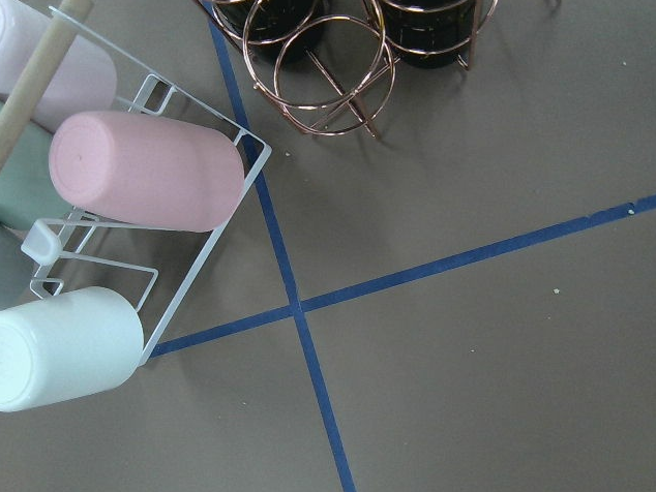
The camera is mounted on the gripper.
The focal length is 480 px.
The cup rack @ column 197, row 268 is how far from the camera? approx. 415 mm
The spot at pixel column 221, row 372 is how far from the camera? approx. 412 mm
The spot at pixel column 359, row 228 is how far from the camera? approx. 391 mm
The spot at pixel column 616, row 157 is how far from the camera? approx. 352 mm
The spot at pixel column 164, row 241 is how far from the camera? approx. 427 mm
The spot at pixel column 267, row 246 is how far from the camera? approx. 408 mm
